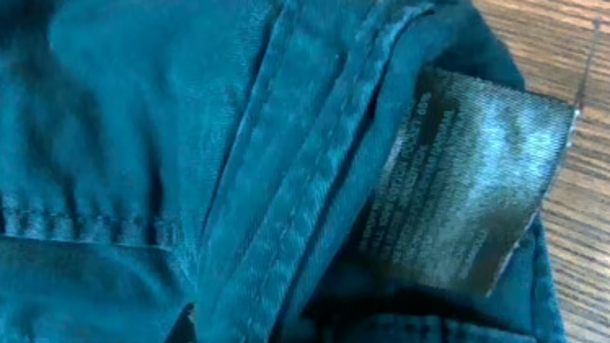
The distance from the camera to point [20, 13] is 12.1 centimeters.
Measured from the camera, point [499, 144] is 8.6 centimeters away.
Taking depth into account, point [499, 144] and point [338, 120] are 2.6 centimeters apart.
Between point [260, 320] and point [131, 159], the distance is 6.1 centimeters.
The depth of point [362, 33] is 8.0 centimeters.
